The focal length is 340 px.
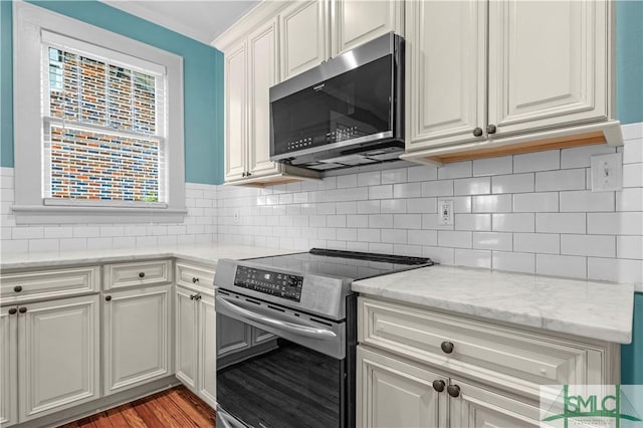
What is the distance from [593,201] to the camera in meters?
1.29

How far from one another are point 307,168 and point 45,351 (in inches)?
71.3

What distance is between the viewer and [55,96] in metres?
2.43

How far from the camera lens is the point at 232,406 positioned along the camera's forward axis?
1758 mm

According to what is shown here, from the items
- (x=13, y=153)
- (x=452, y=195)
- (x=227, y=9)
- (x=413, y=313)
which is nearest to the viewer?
(x=413, y=313)

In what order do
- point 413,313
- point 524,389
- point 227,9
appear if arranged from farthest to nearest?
point 227,9, point 413,313, point 524,389

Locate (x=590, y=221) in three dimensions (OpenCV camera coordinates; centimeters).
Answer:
(101, 3, 130)

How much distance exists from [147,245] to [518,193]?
105 inches

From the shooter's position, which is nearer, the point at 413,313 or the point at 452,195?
the point at 413,313

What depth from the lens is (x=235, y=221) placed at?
3.09 metres

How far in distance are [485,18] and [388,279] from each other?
103 centimetres

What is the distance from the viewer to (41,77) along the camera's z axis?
2.36m

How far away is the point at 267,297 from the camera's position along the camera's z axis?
5.05 ft

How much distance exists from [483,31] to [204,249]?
214 centimetres

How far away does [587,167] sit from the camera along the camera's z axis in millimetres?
1307

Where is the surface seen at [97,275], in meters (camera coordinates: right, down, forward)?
(-1.35, 0.37, 2.07)

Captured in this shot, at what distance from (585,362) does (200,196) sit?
9.90 feet

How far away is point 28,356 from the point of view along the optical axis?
1861 millimetres

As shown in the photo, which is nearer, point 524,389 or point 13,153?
point 524,389

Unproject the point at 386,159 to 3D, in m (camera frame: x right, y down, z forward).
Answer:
(0.35, -0.30, 1.86)

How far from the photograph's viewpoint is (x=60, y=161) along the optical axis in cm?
245

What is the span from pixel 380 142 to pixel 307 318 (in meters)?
0.81
